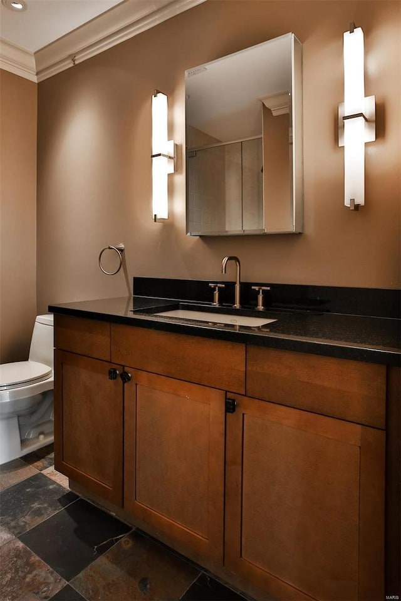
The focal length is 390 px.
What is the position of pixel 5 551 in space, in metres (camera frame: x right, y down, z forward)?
(-0.73, 0.94, 1.45)

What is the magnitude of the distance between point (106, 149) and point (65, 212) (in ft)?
1.80

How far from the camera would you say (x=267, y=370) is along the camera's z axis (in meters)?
1.10

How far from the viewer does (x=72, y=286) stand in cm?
258

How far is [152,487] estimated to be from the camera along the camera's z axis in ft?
4.61

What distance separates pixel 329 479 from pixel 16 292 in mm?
2451

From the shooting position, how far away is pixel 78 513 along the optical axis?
1.68 m

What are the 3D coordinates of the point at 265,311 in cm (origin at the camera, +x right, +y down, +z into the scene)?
(27, 5, 161)

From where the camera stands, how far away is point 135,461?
1.46 metres

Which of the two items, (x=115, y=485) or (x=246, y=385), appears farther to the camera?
(x=115, y=485)

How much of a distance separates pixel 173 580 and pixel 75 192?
7.12ft

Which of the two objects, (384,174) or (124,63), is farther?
(124,63)

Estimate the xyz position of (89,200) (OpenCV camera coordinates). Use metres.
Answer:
(-0.70, -0.63, 2.44)

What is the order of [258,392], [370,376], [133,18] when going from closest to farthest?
[370,376] → [258,392] → [133,18]

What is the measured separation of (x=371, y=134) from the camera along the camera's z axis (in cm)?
140

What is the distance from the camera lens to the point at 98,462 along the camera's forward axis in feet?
5.27

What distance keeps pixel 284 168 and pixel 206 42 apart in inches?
31.9

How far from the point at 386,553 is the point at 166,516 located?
2.38ft

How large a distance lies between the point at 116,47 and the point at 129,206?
925 mm

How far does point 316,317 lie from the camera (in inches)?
56.1

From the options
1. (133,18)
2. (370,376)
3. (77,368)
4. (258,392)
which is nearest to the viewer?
(370,376)

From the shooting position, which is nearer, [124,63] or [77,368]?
[77,368]

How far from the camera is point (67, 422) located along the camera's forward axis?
174cm
